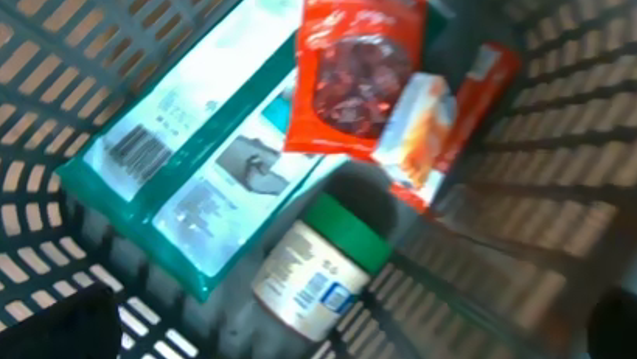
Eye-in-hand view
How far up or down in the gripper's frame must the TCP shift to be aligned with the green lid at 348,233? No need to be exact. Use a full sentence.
The TCP, moving up or down in the end effector's frame to center on the green lid at 348,233, needs to go 14 cm down.

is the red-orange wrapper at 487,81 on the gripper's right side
yes

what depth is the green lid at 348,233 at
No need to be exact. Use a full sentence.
The distance between the lens and the green lid at 348,233 is 34 cm.

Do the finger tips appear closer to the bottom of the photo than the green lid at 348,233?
Yes.

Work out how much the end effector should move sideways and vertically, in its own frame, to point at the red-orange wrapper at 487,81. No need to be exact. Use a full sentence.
To line the gripper up with the red-orange wrapper at 487,81 in its own frame, it should move 11 cm to the right and 7 cm down.

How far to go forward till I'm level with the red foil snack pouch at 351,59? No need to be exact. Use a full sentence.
Looking down the gripper's axis, the fingertips are behind the red foil snack pouch at 351,59 by 29 cm.

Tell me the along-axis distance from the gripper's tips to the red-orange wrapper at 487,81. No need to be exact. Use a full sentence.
Measured along the approach axis, the fingertips are short of the red-orange wrapper at 487,81 by 33 cm.

